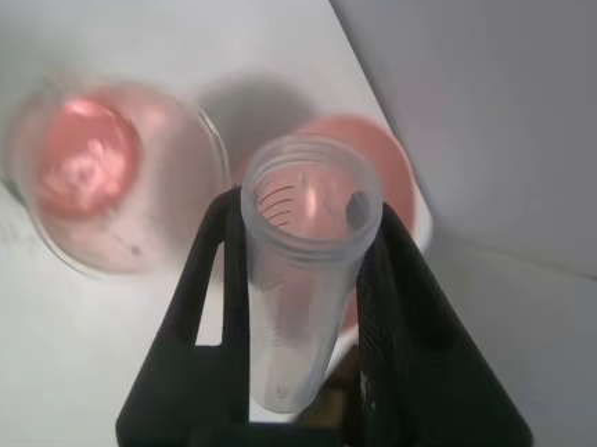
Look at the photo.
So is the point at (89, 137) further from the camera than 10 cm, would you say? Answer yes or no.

yes

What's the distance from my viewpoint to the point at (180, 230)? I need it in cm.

about 29.7 cm

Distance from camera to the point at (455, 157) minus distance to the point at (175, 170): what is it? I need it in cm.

about 9.4 cm

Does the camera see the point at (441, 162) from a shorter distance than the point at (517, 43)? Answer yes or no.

no

